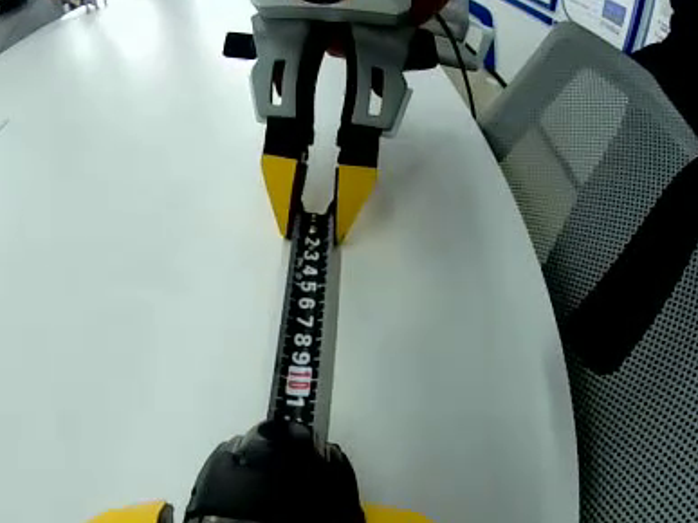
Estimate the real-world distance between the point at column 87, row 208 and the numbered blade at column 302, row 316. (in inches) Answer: Around 7.5 in, point to point.
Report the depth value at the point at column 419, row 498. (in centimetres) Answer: Somewhere near 14.8 cm.
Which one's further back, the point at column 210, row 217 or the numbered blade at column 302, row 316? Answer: That's the point at column 210, row 217.
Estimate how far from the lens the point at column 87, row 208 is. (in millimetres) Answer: Its depth is about 241 mm.
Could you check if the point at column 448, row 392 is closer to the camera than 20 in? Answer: Yep
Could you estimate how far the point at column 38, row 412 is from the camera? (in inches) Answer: That's 5.5 in.
